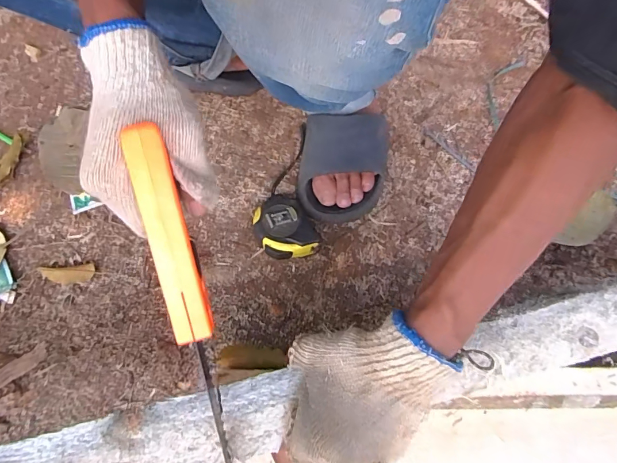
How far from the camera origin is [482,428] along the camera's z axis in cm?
40.8

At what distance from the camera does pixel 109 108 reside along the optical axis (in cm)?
24.6

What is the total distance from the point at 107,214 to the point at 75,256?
0.065 metres

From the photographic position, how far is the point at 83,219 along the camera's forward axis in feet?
1.626

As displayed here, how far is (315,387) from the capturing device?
0.963 ft

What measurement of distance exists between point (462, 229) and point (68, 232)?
0.462 m

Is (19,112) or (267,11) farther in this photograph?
(19,112)

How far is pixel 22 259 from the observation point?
47.2 cm

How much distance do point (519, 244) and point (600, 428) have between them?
281mm

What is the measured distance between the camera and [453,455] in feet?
1.304

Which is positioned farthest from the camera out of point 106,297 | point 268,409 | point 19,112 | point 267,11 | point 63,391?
point 19,112

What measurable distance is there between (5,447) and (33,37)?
614 millimetres

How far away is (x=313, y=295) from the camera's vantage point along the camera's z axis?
1.573 feet

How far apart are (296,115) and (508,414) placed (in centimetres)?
44.1

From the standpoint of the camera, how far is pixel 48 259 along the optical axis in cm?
47.5

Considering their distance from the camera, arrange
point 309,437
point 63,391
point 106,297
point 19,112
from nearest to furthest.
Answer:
point 309,437 → point 63,391 → point 106,297 → point 19,112

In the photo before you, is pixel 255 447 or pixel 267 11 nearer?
pixel 267 11

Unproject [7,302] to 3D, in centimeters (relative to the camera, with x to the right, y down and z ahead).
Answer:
(-35.7, 8.5, 45.0)

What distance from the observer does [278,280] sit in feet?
1.588

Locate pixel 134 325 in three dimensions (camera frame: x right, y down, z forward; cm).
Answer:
(-20.3, 10.9, 45.2)

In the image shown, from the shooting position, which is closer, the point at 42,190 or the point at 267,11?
the point at 267,11

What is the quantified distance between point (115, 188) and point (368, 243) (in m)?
0.331

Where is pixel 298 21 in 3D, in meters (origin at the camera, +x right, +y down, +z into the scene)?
(-0.004, -0.085, 0.161)
